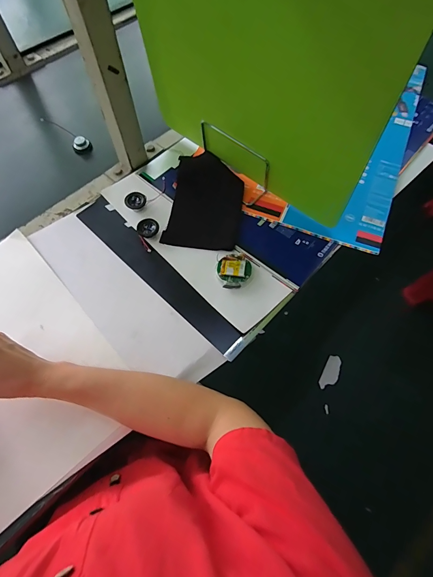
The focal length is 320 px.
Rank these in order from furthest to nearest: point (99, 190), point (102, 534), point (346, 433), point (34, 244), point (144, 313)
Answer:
point (346, 433) → point (99, 190) → point (34, 244) → point (144, 313) → point (102, 534)

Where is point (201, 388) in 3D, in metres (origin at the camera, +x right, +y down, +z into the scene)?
(-0.018, 0.119, 0.382)

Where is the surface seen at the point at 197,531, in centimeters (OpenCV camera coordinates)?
(-1.4, 17.7, 23.5)

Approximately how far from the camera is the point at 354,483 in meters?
1.06

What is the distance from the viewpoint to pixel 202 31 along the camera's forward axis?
516 millimetres

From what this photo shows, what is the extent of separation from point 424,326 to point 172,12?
1145mm

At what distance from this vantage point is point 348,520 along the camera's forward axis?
40.26 inches

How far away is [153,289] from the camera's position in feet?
1.64

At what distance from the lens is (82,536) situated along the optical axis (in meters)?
0.26

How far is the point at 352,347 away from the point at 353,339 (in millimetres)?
31

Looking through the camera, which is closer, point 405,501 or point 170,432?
point 170,432

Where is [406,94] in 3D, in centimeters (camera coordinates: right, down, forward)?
(41.9, -42.8, 71.0)

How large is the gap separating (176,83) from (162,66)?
33 mm

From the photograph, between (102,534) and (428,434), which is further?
(428,434)

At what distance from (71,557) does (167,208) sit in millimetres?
472

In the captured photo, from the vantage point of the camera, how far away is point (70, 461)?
1.305ft

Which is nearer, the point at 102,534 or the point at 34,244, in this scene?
the point at 102,534

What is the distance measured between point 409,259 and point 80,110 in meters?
1.22

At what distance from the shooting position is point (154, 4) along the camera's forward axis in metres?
0.47

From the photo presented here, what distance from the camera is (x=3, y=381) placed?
14.38 inches

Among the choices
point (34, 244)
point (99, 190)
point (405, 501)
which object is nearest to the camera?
point (34, 244)

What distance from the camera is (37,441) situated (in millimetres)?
405

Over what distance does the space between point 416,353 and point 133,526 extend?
114.1 cm
